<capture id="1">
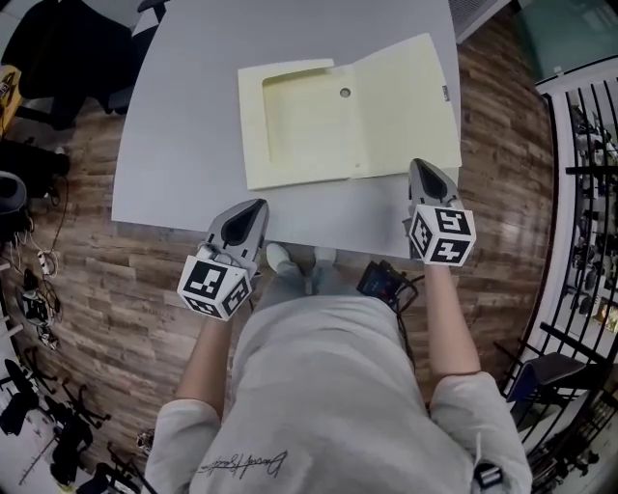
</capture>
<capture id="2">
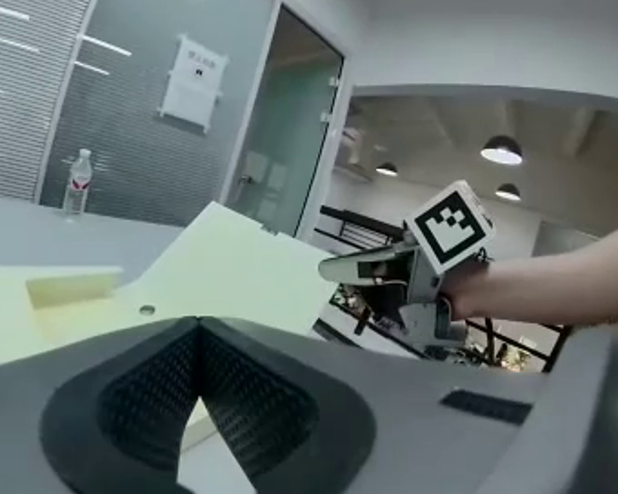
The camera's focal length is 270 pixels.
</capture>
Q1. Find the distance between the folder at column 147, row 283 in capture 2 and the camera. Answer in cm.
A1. 49 cm

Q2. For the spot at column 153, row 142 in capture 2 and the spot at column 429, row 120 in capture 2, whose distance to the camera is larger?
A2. The spot at column 429, row 120 in capture 2

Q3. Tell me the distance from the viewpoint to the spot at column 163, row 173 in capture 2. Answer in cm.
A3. 133 cm

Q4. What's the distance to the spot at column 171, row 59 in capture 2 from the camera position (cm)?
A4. 110 cm

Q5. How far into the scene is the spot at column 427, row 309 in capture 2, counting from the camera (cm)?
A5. 31 cm

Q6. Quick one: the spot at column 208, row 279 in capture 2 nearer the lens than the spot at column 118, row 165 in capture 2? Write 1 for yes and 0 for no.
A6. 1

